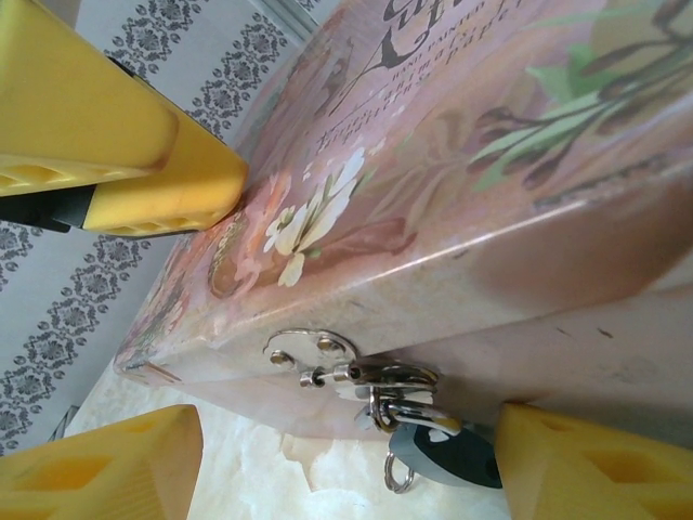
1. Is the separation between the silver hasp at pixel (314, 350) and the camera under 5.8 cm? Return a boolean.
false
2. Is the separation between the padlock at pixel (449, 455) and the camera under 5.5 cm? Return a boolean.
false
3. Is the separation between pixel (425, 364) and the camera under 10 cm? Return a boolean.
true
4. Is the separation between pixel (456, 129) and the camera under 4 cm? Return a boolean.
false
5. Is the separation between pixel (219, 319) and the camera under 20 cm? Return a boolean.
true
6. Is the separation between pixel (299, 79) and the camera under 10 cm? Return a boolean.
false
